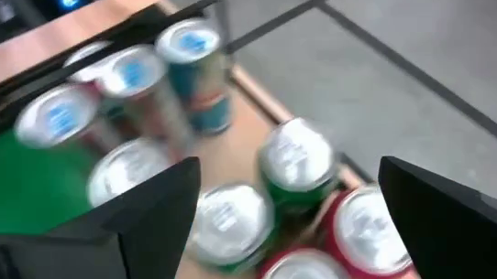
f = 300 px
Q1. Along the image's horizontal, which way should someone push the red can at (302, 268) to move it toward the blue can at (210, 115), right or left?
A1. Left

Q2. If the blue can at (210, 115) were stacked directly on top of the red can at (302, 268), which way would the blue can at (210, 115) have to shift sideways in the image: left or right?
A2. Right

